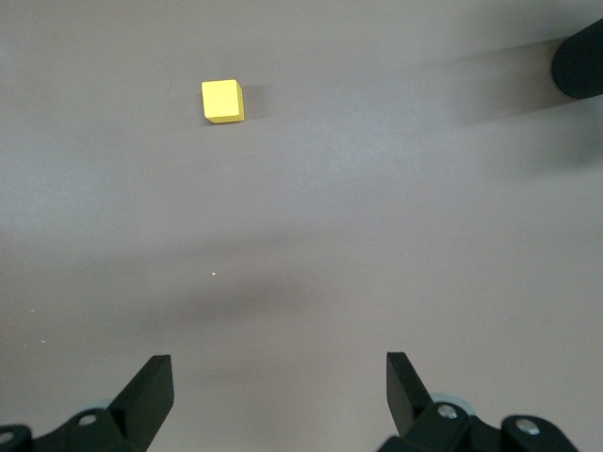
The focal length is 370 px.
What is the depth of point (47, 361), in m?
0.61
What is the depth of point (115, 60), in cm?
55.7
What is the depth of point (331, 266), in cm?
58.9
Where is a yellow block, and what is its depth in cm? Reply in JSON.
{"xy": [222, 94], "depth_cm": 50.8}
